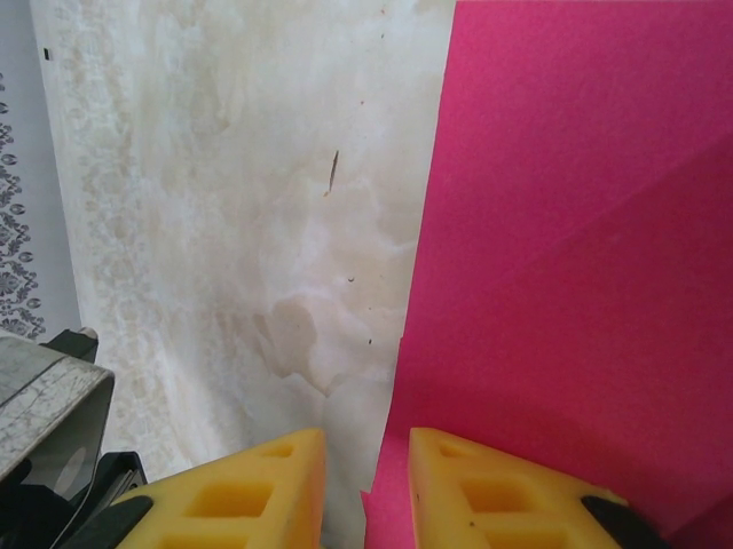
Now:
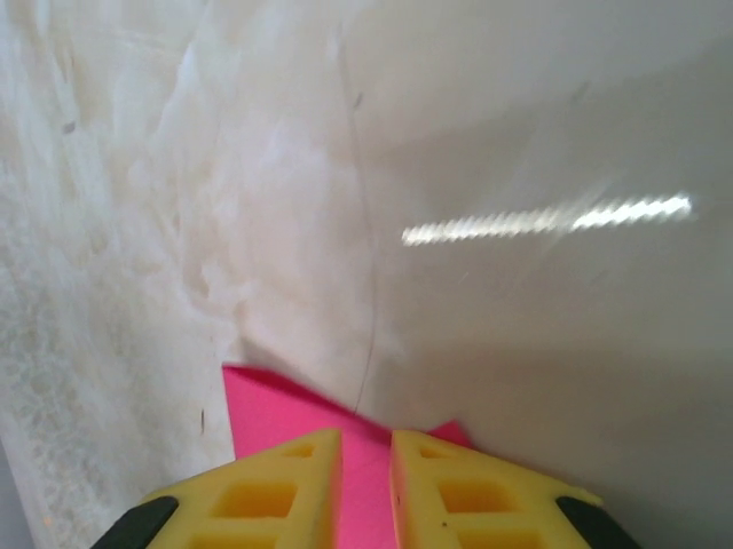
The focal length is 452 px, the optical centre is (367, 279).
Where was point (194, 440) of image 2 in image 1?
[311, 212]
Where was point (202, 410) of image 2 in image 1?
[336, 152]
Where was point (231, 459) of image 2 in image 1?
[371, 216]
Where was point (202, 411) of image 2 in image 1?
[336, 154]
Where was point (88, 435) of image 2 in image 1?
[166, 268]
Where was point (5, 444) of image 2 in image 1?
[82, 315]
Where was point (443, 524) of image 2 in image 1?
on the gripper
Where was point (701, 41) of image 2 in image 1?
out of view
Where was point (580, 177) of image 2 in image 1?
out of view
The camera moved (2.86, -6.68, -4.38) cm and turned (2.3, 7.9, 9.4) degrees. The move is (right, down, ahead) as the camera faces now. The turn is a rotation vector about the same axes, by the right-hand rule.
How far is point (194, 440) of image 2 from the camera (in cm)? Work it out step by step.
In image 1: (311, 212)
Lens distortion: small
Without the rotation = (311, 212) rotated by (-2.3, -7.9, -9.4) degrees = (238, 244)
Parallax in y = 244 - 440 = -196 px
Pixels from centre = 244 - 279 = -35 px
Depth = (focal length · move down - pixels from centre · move ahead) / parallax = (452 · (-6.68) - (-35) · (-4.38)) / (-196) = (-3019.36 - 153.3) / (-196) = -3172.66 / (-196) = 16.2 cm
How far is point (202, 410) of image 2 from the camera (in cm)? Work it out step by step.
In image 1: (336, 152)
Lens distortion: small
Without the rotation = (336, 152) rotated by (-2.3, -7.9, -9.4) degrees = (254, 181)
Parallax in y = 181 - 410 = -229 px
Pixels from centre = 181 - 279 = -98 px
Depth = (focal length · move down - pixels from centre · move ahead) / parallax = (452 · (-6.68) - (-98) · (-4.38)) / (-229) = (-3019.36 - 429.24) / (-229) = -3448.6 / (-229) = 15.1 cm
